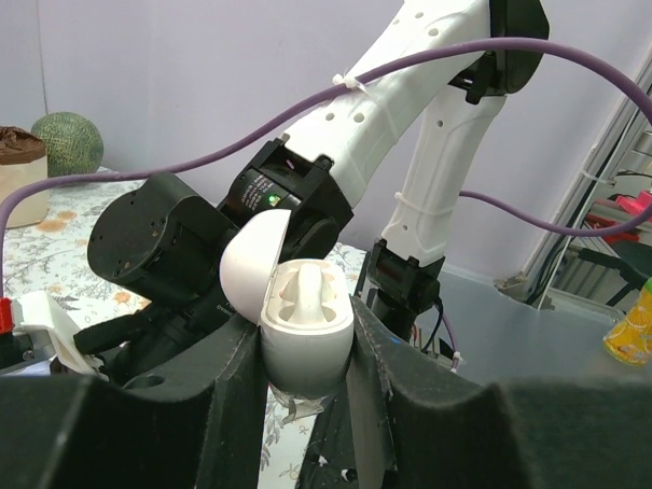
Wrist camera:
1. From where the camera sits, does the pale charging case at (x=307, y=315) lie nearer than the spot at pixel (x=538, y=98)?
yes
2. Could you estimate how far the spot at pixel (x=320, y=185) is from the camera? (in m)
0.280 metres
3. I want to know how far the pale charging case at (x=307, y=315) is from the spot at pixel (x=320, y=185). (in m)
0.188 metres
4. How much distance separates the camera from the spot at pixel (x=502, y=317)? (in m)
0.718 metres
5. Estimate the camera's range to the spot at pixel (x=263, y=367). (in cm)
11.9 centimetres
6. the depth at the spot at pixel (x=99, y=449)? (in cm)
3.5 centimetres
